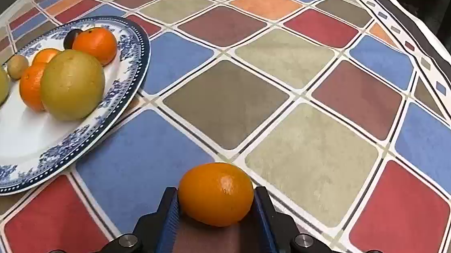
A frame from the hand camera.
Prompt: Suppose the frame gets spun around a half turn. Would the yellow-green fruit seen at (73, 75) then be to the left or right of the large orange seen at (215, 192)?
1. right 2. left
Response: 1

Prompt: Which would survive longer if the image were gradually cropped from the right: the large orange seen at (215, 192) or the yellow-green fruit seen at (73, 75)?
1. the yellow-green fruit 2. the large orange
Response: 1

